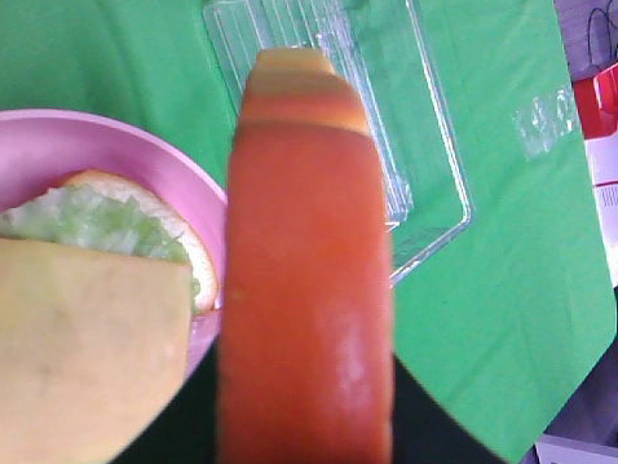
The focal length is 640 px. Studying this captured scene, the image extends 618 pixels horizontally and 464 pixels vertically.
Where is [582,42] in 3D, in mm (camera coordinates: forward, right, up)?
(2432, 1032, 719)

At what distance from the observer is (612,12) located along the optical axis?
2.653 metres

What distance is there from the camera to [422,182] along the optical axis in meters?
0.468

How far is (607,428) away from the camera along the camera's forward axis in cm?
223.3

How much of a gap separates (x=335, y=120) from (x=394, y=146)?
373mm

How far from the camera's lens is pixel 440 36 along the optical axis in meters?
0.494

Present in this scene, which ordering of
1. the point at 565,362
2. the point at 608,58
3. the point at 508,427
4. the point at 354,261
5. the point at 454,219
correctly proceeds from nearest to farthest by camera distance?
the point at 354,261, the point at 454,219, the point at 508,427, the point at 565,362, the point at 608,58

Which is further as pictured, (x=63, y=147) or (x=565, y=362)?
(x=565, y=362)

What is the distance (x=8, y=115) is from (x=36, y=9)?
71mm

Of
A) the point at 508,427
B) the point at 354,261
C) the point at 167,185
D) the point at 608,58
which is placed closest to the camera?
the point at 354,261

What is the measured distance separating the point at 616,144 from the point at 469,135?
1.008 meters

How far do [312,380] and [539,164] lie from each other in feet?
1.884

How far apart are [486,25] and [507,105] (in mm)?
71

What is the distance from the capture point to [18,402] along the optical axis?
0.755 ft

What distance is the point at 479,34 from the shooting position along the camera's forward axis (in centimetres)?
53.5

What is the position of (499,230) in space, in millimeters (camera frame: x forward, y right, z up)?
(541, 160, 1)

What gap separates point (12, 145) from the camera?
247 mm

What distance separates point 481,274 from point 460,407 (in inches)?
4.12

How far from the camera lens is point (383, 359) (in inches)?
2.93

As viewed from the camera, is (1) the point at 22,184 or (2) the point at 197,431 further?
(1) the point at 22,184

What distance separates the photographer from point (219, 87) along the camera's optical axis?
34.2 cm

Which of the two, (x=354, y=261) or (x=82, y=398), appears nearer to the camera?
(x=354, y=261)

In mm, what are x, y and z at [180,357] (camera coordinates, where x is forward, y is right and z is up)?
(275, -55, -54)
